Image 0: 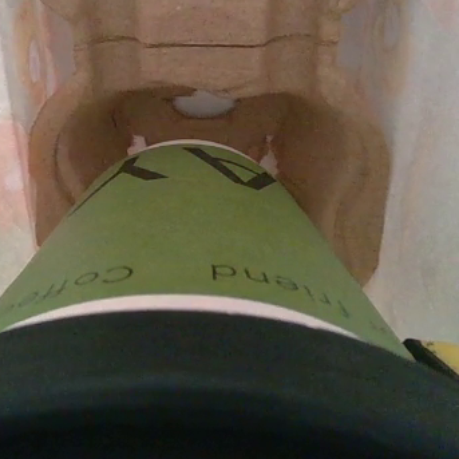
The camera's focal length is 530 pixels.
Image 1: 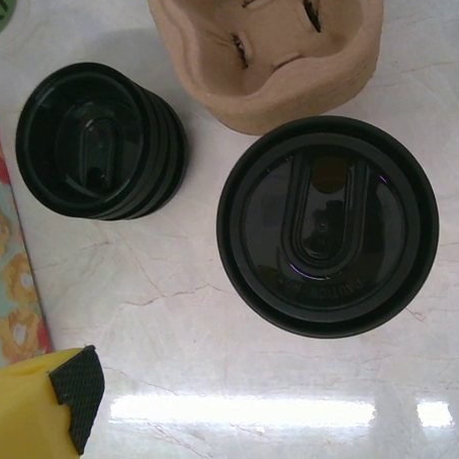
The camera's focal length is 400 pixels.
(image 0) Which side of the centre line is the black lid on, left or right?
Left.

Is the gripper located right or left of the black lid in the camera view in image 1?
Left.

